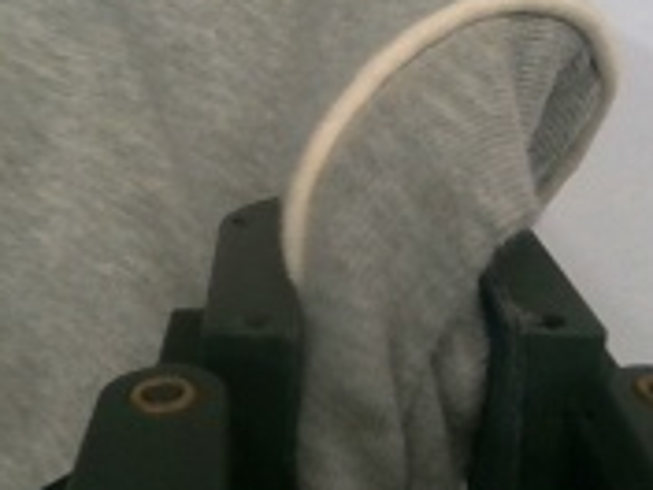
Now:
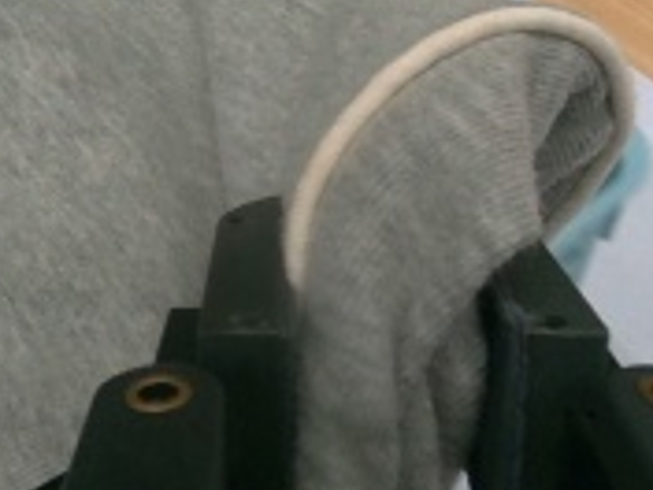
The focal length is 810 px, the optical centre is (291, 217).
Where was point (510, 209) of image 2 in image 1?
moved
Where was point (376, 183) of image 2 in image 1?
moved
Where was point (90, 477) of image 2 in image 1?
on the gripper
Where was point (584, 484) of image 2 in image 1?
on the gripper
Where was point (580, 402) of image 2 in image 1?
on the gripper
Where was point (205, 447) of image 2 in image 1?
on the gripper
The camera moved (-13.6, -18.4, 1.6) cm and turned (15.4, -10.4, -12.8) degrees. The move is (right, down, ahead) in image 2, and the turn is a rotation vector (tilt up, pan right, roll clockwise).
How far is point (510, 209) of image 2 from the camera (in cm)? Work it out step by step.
Same point in image 1: it moved, so can't triangulate
Depth by eye ≈ 8.4 cm
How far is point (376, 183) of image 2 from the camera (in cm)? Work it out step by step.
Same point in image 1: it moved, so can't triangulate
Depth by eye ≈ 8.5 cm
